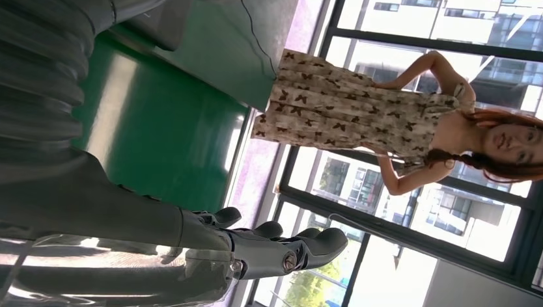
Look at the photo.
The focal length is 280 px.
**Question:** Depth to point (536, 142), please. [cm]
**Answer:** Approximately 84.4 cm.

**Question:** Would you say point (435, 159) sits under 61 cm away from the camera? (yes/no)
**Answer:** no

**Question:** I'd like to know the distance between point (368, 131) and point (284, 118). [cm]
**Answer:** Best guess: 33.6 cm.

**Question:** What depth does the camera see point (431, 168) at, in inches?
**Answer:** 40.1 in.

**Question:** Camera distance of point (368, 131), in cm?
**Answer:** That's 108.6 cm.

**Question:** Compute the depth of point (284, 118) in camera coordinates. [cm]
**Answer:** Roughly 116.3 cm.

